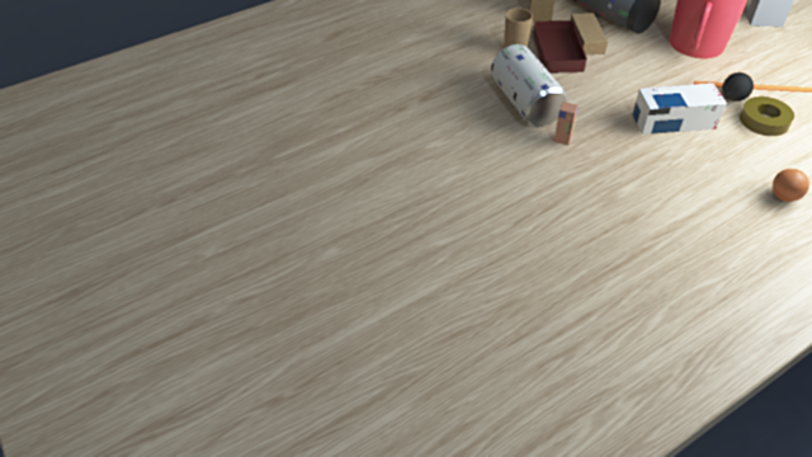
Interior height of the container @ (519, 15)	5.6 cm
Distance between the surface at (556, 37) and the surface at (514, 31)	10.5 cm
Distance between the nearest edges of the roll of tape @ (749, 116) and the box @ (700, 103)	4.1 cm
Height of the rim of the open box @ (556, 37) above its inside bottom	2.0 cm
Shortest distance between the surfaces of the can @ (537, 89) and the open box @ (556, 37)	3.2 cm
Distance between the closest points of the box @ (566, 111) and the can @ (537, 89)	1.7 cm
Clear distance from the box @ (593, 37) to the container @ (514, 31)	8.4 cm
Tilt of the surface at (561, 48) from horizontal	0°
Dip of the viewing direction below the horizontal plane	47°
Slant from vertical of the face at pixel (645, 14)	1°
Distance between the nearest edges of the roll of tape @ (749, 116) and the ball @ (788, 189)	10.1 cm
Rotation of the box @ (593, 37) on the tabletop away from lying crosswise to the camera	85°
